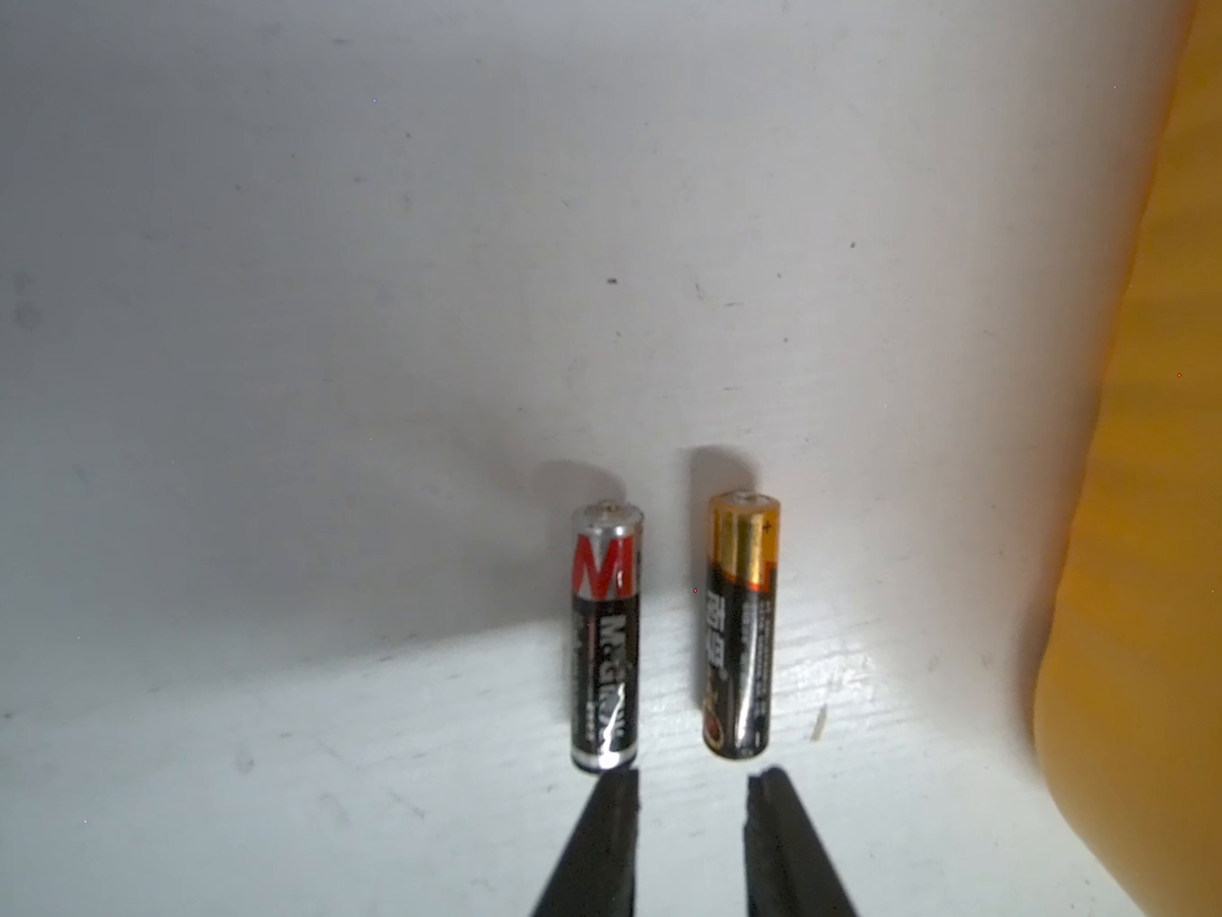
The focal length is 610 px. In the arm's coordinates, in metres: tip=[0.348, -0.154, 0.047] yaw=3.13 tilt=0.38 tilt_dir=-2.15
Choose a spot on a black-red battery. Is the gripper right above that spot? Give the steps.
Black-red battery: pixel (605, 637)
Spot straight below the gripper: (664, 680)
Error right in the picture ~ -0.013 m
Error up in the picture ~ 0.016 m
Picture right, in the arm's axes = (cos(yaw), sin(yaw)) = (cos(3.13), sin(3.13)) = (-1.000, 0.012)
Picture up, in the arm's axes = (-sin(yaw), cos(yaw)) = (-0.012, -1.000)
Move = error right * picture right + error up * picture up = -0.013 * (-1.000, 0.012) + 0.016 * (-0.012, -1.000) = (0.013, -0.016) m
Goal = tip + move = (0.348, -0.154) + (0.013, -0.016) = (0.361, -0.170) m
Distance to move = sqrt(0.013**2 + (-0.016)**2) = 0.021 m
Lined up (within 0.02 m)? 0.021 >= 0.02, so no
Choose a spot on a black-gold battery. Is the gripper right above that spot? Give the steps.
Black-gold battery: pixel (740, 624)
Spot straight below the gripper: (664, 680)
Error right in the picture ~ 0.013 m
Error up in the picture ~ 0.016 m
Picture right, in the arm's axes = (cos(yaw), sin(yaw)) = (cos(3.13), sin(3.13)) = (-1.000, 0.012)
Picture up, in the arm's axes = (-sin(yaw), cos(yaw)) = (-0.012, -1.000)
Move = error right * picture right + error up * picture up = 0.013 * (-1.000, 0.012) + 0.016 * (-0.012, -1.000) = (-0.013, -0.016) m
Goal = tip + move = (0.348, -0.154) + (-0.013, -0.016) = (0.335, -0.170) m
Distance to move = sqrt((-0.013)**2 + (-0.016)**2) = 0.021 m
Lined up (within 0.02 m)? 0.021 >= 0.02, so no
